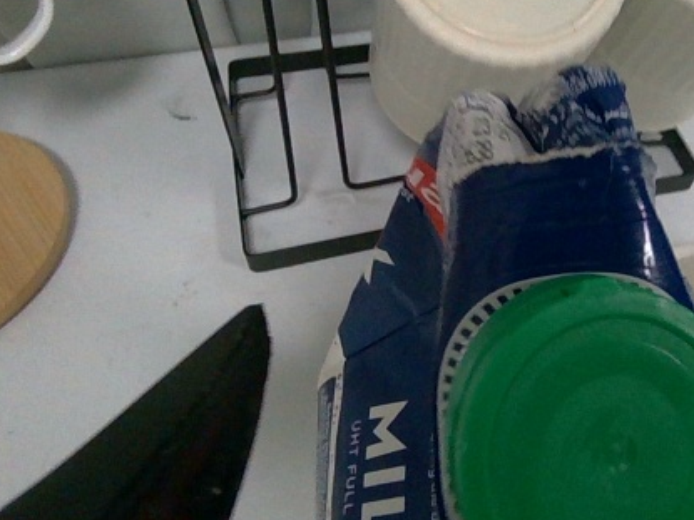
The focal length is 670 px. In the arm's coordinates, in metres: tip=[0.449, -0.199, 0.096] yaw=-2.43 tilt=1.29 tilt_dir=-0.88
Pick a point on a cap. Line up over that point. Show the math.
Cap: at (601, 438)
Spot straight below the gripper: (501, 313)
Gap right in the image: about 0.004 m
Gap up in the image: about -0.031 m
Image right, in the arm's axes = (cos(yaw), sin(yaw)) = (cos(-2.43), sin(-2.43)) = (-0.757, -0.653)
Image up, in the arm's axes = (-sin(yaw), cos(yaw)) = (0.653, -0.757)
Move = gap right * image right + gap up * image up = 0.004 * (-0.757, -0.653) + (-0.031) * (0.653, -0.757) = (-0.023, 0.021) m
Target = tip + move = (0.449, -0.199) + (-0.023, 0.021) = (0.426, -0.178) m
Distance to move = sqrt((-0.023)^2 + 0.021^2) = 0.031 m
Lined up before moving (within 0.02 m)? 0.031 >= 0.02, so no
